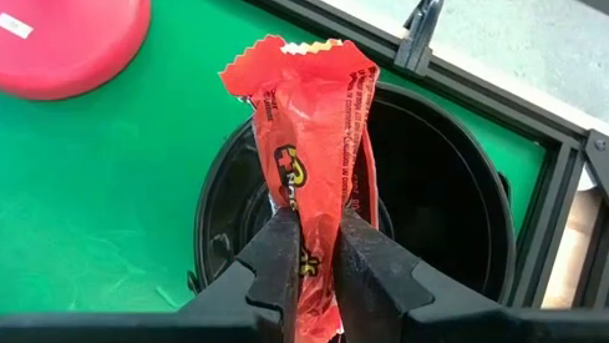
Need depth of the black cup located at <455, 210> from the camera.
8.8in.

Along the viewing direction, how far away is pixel <36, 24>?
10.8in.

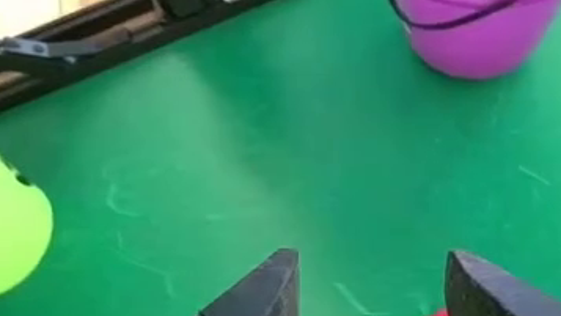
Need depth of the purple bucket located at <478, 44> from the camera.
14.4in.

Along the viewing direction, how far away is pixel <385, 139>?
17.0in.

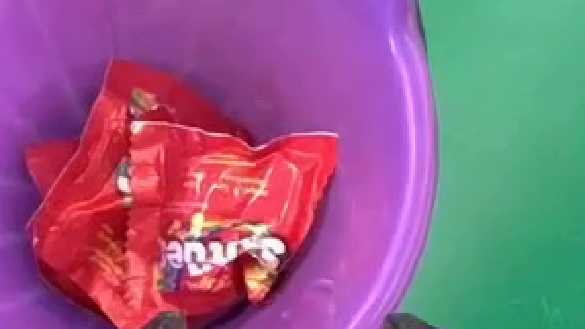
Need depth of pixel <104, 96> from the camera.
9.4in.

Along the viewing direction, how far away is pixel <384, 251>?
6.5in.

